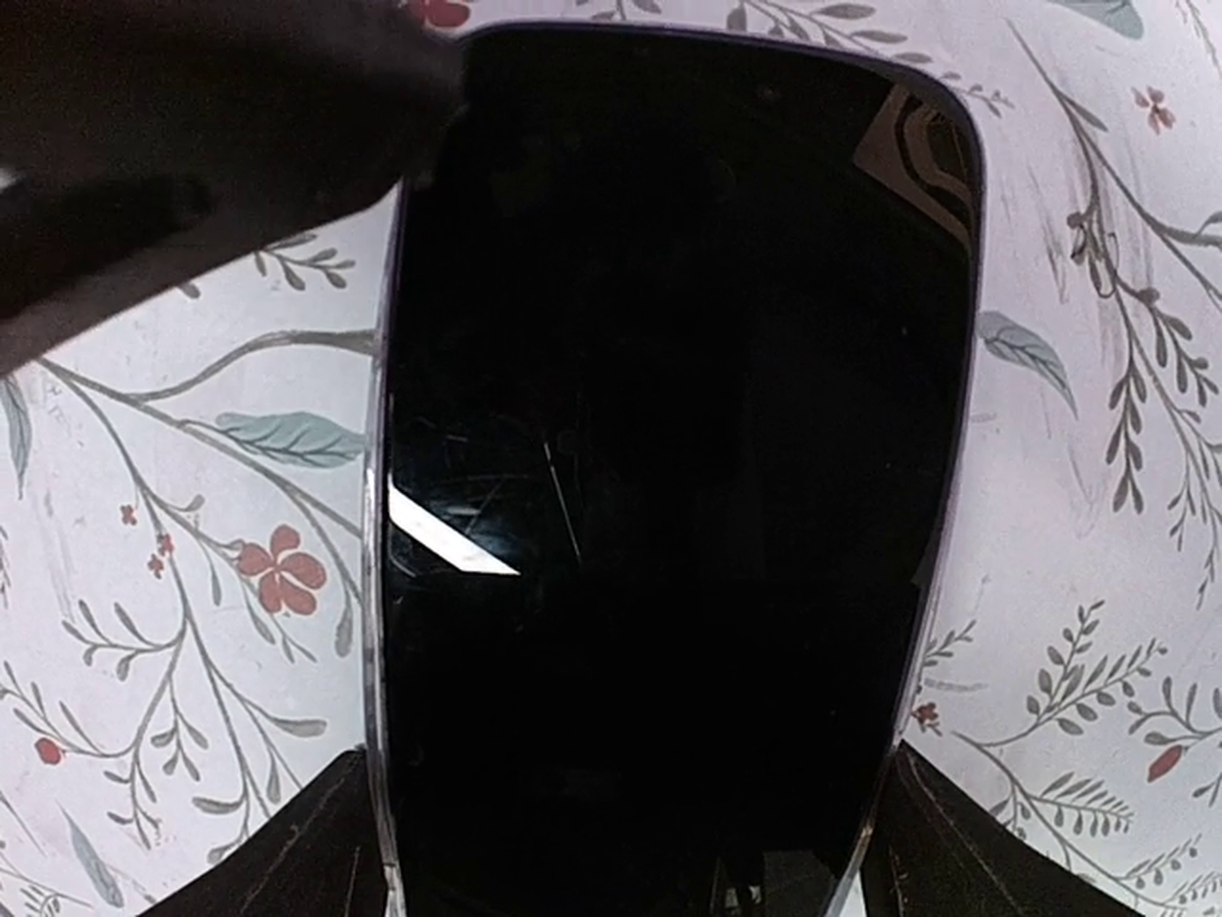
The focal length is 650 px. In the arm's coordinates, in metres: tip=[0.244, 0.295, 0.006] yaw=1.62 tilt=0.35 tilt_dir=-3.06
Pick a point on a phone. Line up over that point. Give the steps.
Phone: at (669, 478)
Where the gripper would land: (623, 787)
Gap right in the image ≈ 0.006 m
Gap up in the image ≈ 0.050 m
Image right, in the arm's axes = (cos(yaw), sin(yaw)) = (cos(1.62), sin(1.62)) = (-0.049, 0.999)
Image up, in the arm's axes = (-sin(yaw), cos(yaw)) = (-0.999, -0.049)
Move = gap right * image right + gap up * image up = 0.006 * (-0.049, 0.999) + 0.050 * (-0.999, -0.049) = (-0.050, 0.004) m
Goal = tip + move = (0.244, 0.295) + (-0.050, 0.004) = (0.194, 0.299) m
Length of the move = sqrt((-0.050)^2 + 0.004^2) = 0.050 m
Lined up before moving (within 0.02 m)? 0.050 >= 0.02, so no
